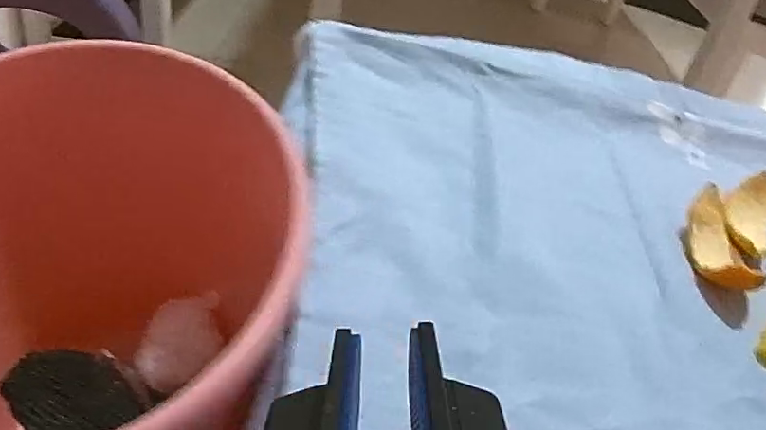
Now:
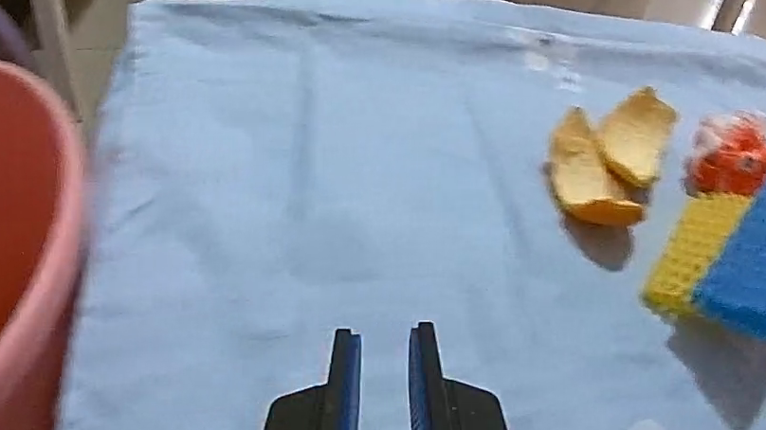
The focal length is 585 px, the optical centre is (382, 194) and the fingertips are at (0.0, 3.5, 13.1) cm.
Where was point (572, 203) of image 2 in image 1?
[707, 267]
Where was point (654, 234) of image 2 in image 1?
[765, 300]
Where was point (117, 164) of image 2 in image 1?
[314, 178]
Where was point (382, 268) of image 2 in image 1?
[558, 307]
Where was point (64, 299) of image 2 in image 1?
[290, 302]
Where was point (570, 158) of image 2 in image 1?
[703, 227]
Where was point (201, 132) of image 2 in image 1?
[393, 159]
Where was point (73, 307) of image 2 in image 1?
[294, 310]
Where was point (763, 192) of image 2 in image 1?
out of view
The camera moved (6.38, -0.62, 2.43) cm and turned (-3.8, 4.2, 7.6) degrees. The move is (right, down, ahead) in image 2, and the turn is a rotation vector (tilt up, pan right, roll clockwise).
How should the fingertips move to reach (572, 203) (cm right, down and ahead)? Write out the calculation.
Match in image 1: (707, 267)
Lens distortion: too large to triangulate
Estimated depth ≈ 26.0 cm
Right of the camera ≈ 8.7 cm
Down from the camera ≈ 0.4 cm
From the fingertips = (right, down, depth) - fingertips = (8.7, 0.4, 26.0) - (0.0, 3.5, 13.1) = (8.7, -3.1, 12.9) cm
Between the fingers? no
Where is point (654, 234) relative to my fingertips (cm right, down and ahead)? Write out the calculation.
Match in image 1: (765, 300)
Lens distortion: too large to triangulate
Estimated depth ≈ 26.2 cm
Right of the camera ≈ 13.2 cm
Down from the camera ≈ 1.9 cm
From the fingertips = (right, down, depth) - fingertips = (13.2, 1.9, 26.2) - (0.0, 3.5, 13.1) = (13.2, -1.6, 13.1) cm
Between the fingers? no
